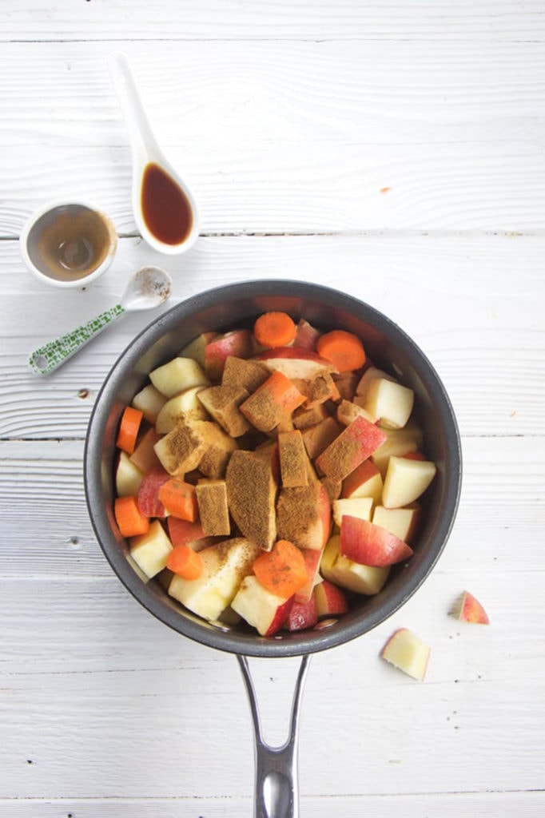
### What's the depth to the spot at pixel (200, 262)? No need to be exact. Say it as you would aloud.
Sixty-four centimetres

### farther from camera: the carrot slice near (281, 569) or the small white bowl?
The small white bowl

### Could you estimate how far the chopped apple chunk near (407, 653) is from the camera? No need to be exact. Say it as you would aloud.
Sixty-three centimetres

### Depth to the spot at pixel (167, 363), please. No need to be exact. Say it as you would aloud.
Fifty-nine centimetres

